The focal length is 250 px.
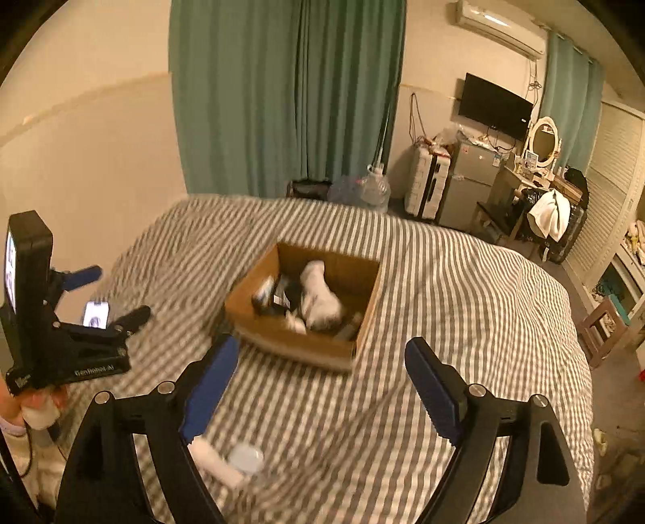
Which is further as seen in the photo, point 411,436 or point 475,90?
point 475,90

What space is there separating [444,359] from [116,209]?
0.93 m

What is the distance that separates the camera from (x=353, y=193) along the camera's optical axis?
1.89 meters

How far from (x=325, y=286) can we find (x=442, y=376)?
1.290 feet

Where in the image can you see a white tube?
(216, 462)

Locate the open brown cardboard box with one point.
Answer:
(363, 318)

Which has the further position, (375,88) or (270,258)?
(375,88)

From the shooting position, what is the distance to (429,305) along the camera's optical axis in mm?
469

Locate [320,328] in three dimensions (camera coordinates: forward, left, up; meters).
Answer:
(0.443, 0.004, -0.105)

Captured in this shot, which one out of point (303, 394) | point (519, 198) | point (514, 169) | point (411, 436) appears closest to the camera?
point (411, 436)

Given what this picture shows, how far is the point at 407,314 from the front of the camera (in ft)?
1.53

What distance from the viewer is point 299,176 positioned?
7.912 ft

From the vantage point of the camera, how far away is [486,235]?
1.92 m

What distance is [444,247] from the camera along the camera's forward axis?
607 millimetres

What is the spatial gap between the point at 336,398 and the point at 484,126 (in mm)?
2437

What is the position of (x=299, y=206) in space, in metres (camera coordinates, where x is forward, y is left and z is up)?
(0.755, 0.070, 0.199)

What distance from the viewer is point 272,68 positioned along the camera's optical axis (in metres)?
1.34

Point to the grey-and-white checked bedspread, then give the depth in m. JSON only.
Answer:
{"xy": [464, 290], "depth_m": 0.470}

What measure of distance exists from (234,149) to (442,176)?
152.8 centimetres

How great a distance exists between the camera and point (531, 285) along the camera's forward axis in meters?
0.57
